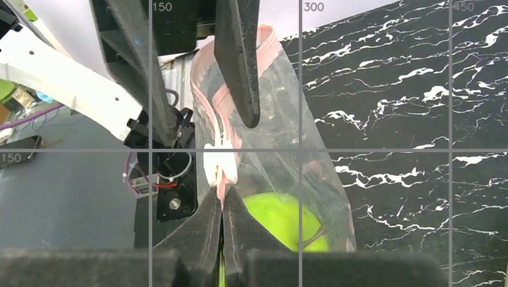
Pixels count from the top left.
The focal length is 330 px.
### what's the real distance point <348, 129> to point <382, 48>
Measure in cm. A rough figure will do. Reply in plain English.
The Euclidean distance from point <348, 129> to point <382, 48> measures 19 cm.

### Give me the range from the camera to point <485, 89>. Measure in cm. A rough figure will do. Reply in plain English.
The depth at point <485, 89> is 51 cm.

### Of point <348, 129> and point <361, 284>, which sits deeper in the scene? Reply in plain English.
Of the pair point <348, 129> and point <361, 284>, the one farther out is point <348, 129>.

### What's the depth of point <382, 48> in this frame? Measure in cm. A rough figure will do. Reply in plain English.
Point <382, 48> has a depth from the camera of 62 cm.

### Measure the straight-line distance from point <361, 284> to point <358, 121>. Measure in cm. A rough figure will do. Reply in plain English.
A string stretched from point <361, 284> to point <358, 121> would measure 53 cm.

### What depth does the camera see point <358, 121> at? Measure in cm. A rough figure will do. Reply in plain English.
From the lens, point <358, 121> is about 54 cm away.

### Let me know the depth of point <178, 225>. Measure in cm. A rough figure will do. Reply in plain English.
Relative to the camera, point <178, 225> sits at a depth of 51 cm.

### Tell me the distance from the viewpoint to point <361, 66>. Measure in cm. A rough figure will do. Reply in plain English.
Looking through the camera, point <361, 66> is about 61 cm away.

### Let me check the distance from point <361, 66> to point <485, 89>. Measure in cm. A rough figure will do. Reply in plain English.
The real-world distance between point <361, 66> and point <485, 89> is approximately 19 cm.

